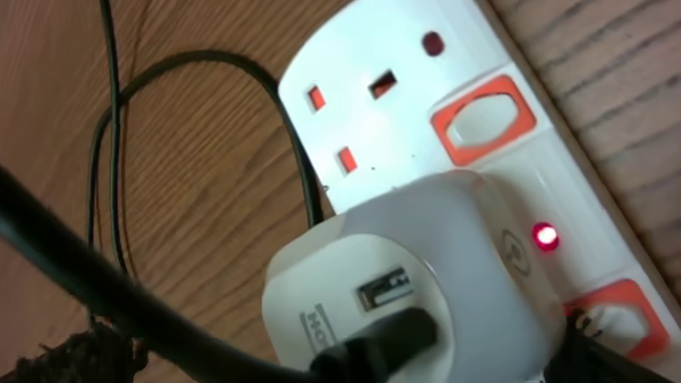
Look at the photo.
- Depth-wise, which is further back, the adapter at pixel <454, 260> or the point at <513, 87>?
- The point at <513, 87>
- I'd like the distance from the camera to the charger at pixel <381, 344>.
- 6.7 cm
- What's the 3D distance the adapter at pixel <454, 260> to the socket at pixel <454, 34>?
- 6.1 cm
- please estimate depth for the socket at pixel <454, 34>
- 10.9 cm
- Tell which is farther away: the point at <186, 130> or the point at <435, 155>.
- The point at <186, 130>
